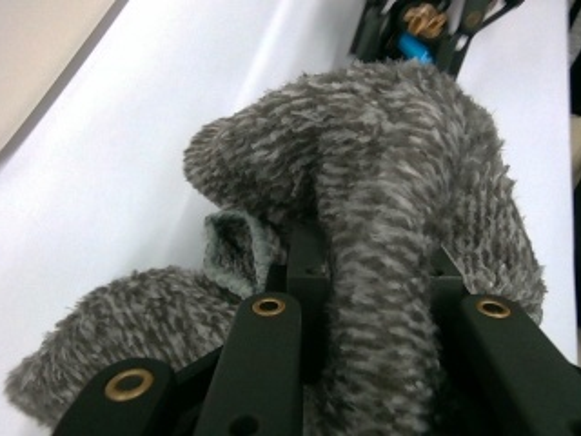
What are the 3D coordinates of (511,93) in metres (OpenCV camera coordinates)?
(0.131, -0.074, 0.224)

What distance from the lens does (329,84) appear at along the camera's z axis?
0.282 feet

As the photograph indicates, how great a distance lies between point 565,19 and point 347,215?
0.899 ft

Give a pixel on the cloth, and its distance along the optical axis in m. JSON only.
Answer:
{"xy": [391, 198], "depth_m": 0.075}

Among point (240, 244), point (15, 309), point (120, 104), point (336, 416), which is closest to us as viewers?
point (336, 416)

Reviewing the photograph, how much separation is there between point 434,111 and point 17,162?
0.685ft

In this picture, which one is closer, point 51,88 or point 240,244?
point 240,244

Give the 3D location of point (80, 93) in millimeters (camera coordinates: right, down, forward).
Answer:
(-113, -67, 222)

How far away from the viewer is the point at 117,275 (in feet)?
0.609

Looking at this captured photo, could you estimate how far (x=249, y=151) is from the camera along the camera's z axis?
0.090 metres

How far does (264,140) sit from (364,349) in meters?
0.049

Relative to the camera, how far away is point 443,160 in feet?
0.256

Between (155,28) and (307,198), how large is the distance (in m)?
0.199

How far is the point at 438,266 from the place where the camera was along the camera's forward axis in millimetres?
81

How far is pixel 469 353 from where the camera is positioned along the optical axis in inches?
2.47

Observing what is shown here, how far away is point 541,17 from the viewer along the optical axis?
0.808ft

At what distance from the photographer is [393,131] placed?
3.12 inches

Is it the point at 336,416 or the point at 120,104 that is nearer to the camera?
the point at 336,416
